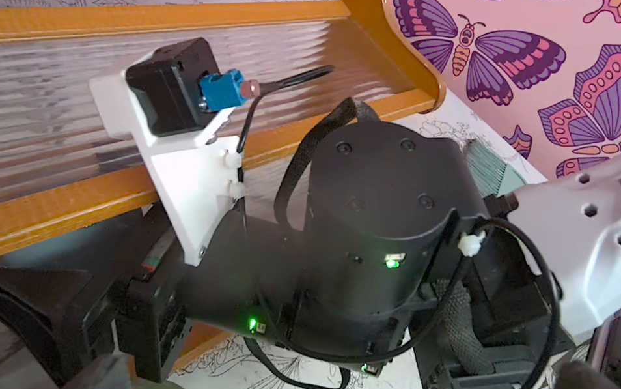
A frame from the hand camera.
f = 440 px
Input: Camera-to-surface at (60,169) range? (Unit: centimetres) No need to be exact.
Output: Close to 22 cm.
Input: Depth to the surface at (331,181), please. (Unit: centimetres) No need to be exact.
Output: Roughly 17 cm from the viewpoint.
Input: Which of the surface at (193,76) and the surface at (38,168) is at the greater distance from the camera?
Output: The surface at (38,168) is farther.
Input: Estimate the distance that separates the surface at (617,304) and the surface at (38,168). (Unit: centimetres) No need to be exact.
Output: 28 cm
